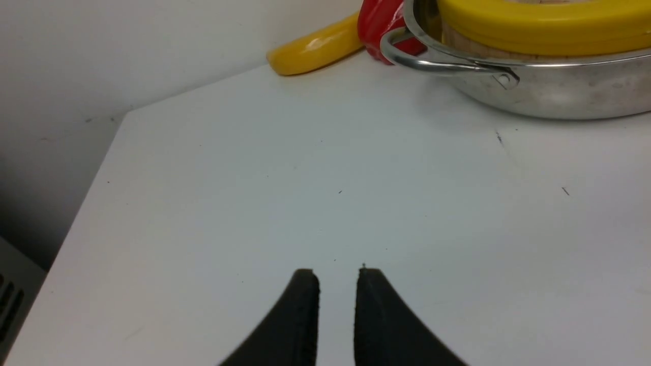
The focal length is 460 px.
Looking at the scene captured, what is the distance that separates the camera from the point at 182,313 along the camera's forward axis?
1.041ft

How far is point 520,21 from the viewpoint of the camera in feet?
0.935

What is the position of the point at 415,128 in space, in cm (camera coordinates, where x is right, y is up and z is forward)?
(7.3, 5.0, 37.9)

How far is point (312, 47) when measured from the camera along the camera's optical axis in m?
0.487

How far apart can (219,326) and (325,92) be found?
0.855 feet

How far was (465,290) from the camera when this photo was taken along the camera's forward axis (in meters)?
0.261

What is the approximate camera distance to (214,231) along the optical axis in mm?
368

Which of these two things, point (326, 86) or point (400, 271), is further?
point (326, 86)

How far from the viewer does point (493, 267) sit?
266 mm

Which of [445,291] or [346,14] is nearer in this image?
[445,291]

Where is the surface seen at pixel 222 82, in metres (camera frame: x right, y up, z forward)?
(-0.129, 0.131, 0.563)

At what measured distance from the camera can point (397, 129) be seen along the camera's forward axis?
38.6 centimetres

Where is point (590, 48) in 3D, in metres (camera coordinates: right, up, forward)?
(0.156, 0.084, 0.274)

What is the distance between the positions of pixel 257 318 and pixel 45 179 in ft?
1.698

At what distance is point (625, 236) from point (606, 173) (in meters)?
0.049

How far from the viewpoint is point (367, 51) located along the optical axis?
499mm

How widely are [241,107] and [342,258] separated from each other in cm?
25.9

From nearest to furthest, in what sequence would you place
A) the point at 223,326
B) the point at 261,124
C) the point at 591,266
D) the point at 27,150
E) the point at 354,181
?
the point at 591,266, the point at 223,326, the point at 354,181, the point at 261,124, the point at 27,150

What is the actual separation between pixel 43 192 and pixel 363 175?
542mm

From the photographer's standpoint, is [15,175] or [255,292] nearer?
[255,292]

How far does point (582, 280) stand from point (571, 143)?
111mm

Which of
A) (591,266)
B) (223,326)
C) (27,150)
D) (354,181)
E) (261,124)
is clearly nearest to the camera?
(591,266)

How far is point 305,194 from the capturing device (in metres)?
0.364
